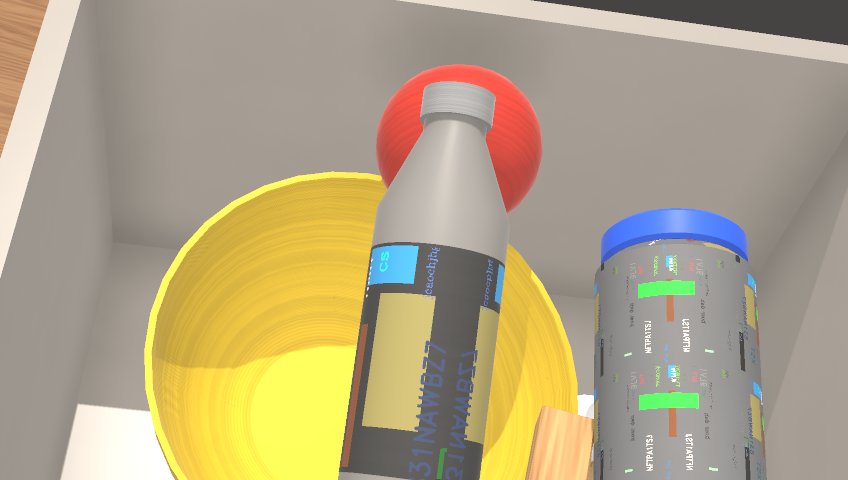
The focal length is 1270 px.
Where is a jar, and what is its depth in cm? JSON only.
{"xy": [677, 351], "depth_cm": 52.6}
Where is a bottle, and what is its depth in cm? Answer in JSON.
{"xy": [431, 303], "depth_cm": 48.2}
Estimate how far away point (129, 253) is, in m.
0.741
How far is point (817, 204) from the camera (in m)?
0.671
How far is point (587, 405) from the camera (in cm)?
63.7
